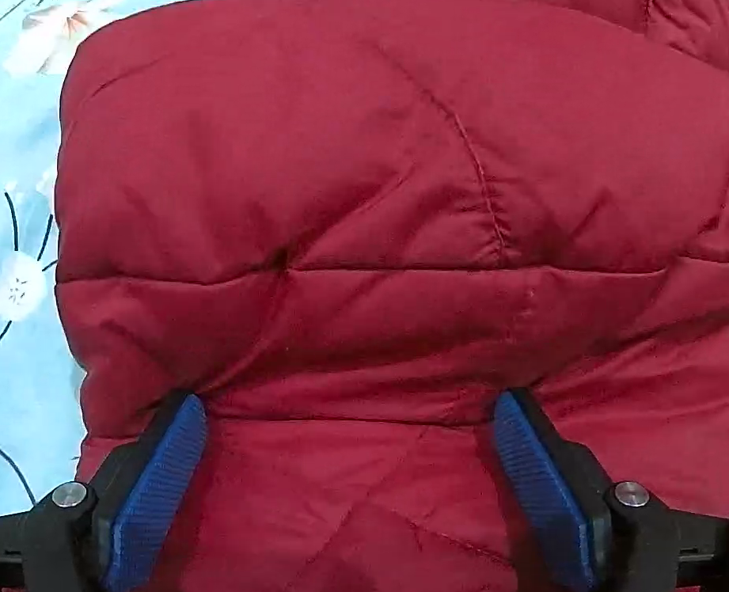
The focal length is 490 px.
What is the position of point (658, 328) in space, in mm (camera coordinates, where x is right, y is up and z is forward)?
(74, -9, 106)

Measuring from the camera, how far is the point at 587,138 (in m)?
0.10

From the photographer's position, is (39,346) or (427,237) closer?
(427,237)

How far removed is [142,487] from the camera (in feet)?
0.24

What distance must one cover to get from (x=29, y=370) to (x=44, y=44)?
134 millimetres

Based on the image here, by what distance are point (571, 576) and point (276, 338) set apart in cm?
7.2

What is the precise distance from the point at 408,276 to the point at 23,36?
0.19 m

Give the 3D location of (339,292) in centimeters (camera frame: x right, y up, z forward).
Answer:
(-0.5, 0.1, 9.3)

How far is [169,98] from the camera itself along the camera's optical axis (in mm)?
91

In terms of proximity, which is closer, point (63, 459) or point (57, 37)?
point (63, 459)

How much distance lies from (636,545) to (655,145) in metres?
0.09

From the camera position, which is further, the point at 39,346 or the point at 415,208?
the point at 39,346

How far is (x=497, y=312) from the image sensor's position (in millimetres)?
97

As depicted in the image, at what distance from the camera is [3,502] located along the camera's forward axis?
0.10 metres

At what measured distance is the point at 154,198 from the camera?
0.09 m

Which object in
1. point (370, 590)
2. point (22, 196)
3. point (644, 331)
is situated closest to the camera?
point (370, 590)

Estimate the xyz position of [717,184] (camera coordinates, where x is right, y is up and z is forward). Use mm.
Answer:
(94, 27, 102)

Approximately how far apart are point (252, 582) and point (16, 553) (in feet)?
0.15

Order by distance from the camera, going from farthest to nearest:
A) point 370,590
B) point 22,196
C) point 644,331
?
point 22,196 → point 644,331 → point 370,590

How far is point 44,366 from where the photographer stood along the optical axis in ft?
0.38

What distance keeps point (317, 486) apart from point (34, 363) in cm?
8.8

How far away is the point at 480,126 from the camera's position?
93 millimetres

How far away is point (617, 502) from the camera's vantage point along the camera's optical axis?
70 mm
